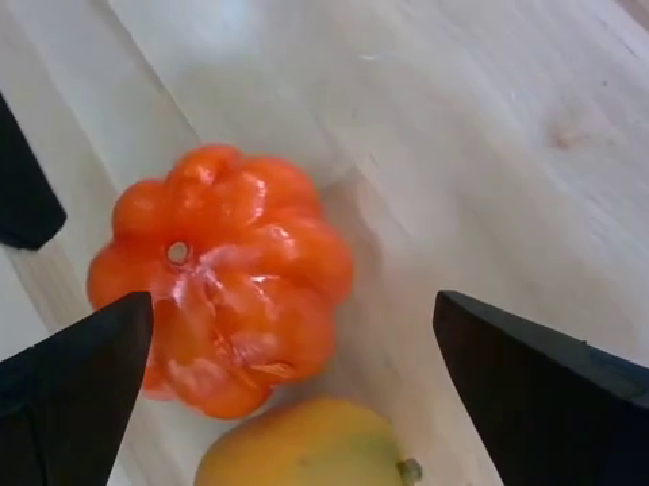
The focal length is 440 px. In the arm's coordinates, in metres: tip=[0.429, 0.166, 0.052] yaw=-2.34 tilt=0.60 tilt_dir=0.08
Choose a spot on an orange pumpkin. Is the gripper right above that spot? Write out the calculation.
Orange pumpkin: pixel (227, 245)
Where the gripper would land: (314, 312)
Error right in the picture ≈ -0.020 m
Error up in the picture ≈ 0.017 m
Picture right, in the arm's axes = (cos(yaw), sin(yaw)) = (cos(-2.34), sin(-2.34)) = (-0.696, -0.718)
Picture up, in the arm's axes = (-sin(yaw), cos(yaw)) = (0.718, -0.696)
Move = error right × picture right + error up × picture up = -0.020 × (-0.696, -0.718) + 0.017 × (0.718, -0.696) = (0.026, 0.003) m
New position = tip + move = (0.429, 0.166) + (0.026, 0.003) = (0.455, 0.169) m
Distance to move = √(0.026² + 0.003²) = 0.026 m
Lined up (within 0.02 m)? 0.026 ≥ 0.02, so no
